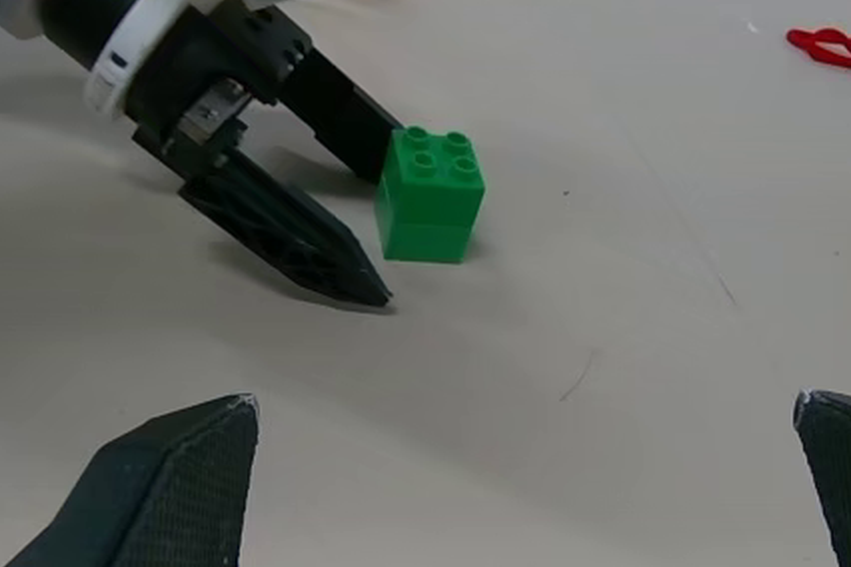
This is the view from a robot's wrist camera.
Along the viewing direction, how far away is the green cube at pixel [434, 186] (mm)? It's 274 millimetres away.
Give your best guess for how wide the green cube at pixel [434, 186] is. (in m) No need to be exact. Something like 0.04 metres.
